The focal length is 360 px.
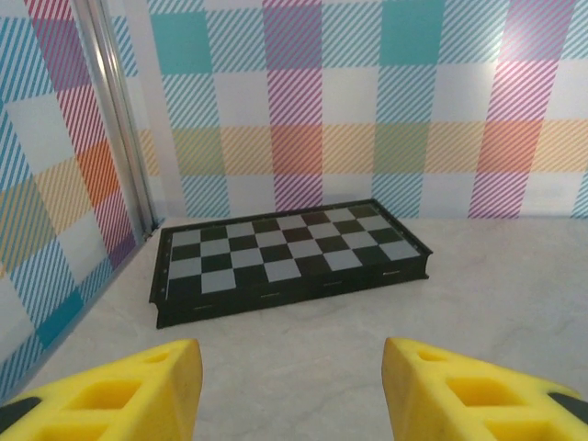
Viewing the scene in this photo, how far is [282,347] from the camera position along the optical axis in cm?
39.3

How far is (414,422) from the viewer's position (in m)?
0.072

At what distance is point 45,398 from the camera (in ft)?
0.212

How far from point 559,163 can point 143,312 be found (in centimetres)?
68.1

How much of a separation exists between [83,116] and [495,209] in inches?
27.56

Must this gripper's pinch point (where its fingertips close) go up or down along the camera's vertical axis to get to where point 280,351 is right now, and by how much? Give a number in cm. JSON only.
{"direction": "down", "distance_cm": 10.5}

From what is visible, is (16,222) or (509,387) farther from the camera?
(16,222)

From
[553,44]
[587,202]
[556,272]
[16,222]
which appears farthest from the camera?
[587,202]

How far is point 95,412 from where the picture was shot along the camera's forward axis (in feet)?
0.197

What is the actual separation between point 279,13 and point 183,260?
391mm

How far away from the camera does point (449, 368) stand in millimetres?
73

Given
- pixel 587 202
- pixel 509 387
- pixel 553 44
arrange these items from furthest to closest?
pixel 587 202
pixel 553 44
pixel 509 387

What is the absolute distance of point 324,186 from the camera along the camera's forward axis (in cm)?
65.0

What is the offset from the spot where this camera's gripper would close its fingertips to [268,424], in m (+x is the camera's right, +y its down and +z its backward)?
(-0.019, 0.144, -0.223)

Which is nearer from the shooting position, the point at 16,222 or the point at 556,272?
the point at 16,222

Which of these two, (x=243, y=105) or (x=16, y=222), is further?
(x=243, y=105)

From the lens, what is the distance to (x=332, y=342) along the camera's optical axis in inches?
15.62

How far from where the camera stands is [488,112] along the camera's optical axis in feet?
1.871

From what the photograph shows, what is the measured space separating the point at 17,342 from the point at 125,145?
1.121 ft

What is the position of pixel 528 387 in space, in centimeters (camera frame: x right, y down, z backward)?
(4.4, 3.0, -6.5)

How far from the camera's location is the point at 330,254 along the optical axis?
48.0 cm

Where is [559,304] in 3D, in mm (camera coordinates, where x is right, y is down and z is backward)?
(326, 100, -431)

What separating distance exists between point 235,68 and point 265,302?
14.82 inches

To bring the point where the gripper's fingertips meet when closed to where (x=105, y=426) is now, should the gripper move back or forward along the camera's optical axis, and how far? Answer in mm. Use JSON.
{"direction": "back", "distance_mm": 35}

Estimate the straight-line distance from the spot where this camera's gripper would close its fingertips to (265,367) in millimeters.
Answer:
303

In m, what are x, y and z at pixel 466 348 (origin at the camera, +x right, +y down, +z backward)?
(0.188, 0.135, -0.379)

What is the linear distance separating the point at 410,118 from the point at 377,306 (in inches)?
12.62
